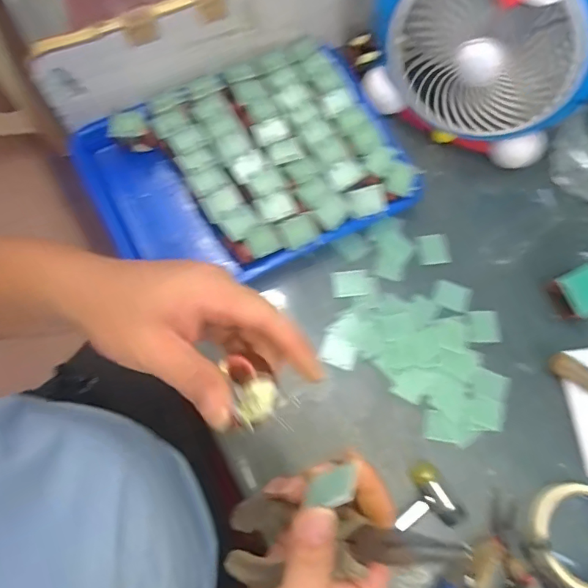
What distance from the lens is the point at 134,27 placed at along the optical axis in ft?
1.615

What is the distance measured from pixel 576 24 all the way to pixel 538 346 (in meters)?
0.310

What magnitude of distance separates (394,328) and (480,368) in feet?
0.334

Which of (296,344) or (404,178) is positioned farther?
(404,178)

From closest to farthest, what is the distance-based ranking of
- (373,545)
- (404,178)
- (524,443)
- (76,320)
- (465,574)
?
(373,545) → (76,320) → (465,574) → (524,443) → (404,178)

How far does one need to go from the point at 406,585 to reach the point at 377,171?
16.47 inches

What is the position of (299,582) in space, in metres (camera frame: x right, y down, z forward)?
(0.003, 0.155, 0.256)

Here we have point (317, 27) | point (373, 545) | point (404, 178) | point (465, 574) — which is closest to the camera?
point (373, 545)

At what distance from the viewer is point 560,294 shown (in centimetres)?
52.2

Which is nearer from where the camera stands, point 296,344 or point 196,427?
point 296,344

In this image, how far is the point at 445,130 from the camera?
22.42 inches

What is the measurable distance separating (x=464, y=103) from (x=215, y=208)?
0.953 ft

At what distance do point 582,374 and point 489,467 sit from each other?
0.138m

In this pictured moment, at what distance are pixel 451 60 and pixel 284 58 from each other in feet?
0.641

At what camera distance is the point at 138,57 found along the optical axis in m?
0.525

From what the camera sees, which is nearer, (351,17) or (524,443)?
(524,443)

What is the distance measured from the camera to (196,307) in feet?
0.908

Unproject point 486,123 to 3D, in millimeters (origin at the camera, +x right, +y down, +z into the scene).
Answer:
(215, -189, 535)

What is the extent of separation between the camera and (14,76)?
3.834 feet

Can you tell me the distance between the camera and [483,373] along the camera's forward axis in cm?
50.7

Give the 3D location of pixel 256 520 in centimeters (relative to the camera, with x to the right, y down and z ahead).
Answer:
(-2.5, 15.6, 33.1)

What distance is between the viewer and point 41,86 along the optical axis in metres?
0.504

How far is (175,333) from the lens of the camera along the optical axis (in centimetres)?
28.3
